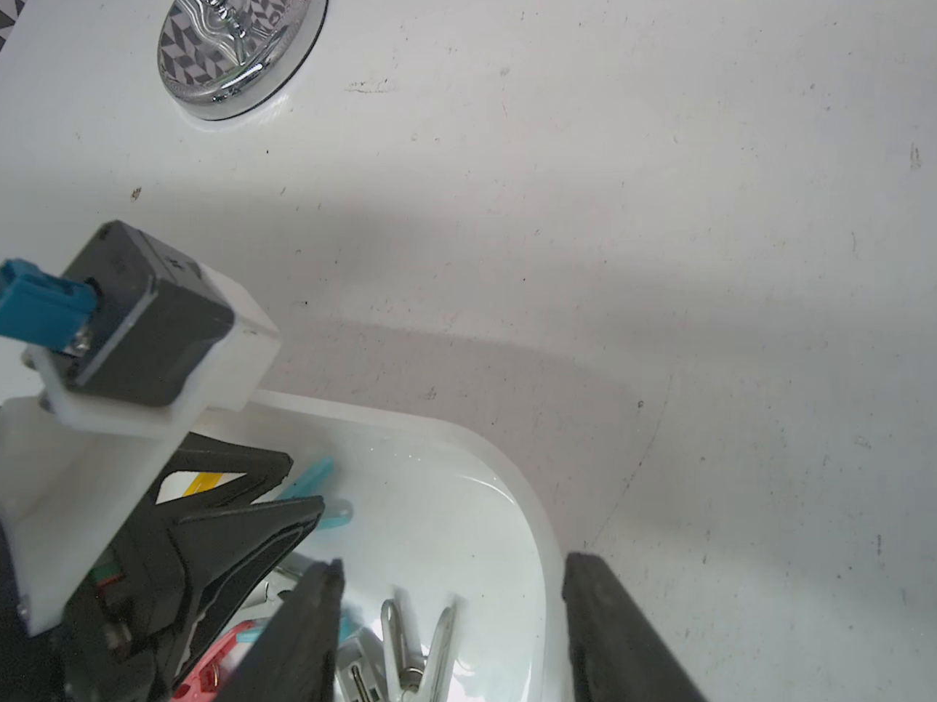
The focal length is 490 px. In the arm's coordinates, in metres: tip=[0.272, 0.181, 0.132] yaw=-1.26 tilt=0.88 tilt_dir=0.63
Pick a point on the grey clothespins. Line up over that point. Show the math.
Grey clothespins: pixel (392, 645)
Going straight down, the gripper lands at: (527, 529)
Error right in the picture ≈ -0.058 m
Error up in the picture ≈ -0.043 m
Picture right, in the arm's axes = (cos(yaw), sin(yaw)) = (cos(-1.26), sin(-1.26)) = (0.306, -0.952)
Picture up, in the arm's axes = (-sin(yaw), cos(yaw)) = (0.952, 0.306)
Move = error right · picture right + error up · picture up = -0.058 · (0.306, -0.952) + (-0.043) · (0.952, 0.306) = (-0.059, 0.042) m
Target = tip + move = (0.272, 0.181) + (-0.059, 0.042) = (0.213, 0.223) m
Distance to move = √((-0.059)² + 0.042²) = 0.072 m
Lined up before moving (within 0.02 m)? 0.072 ≥ 0.02, so no
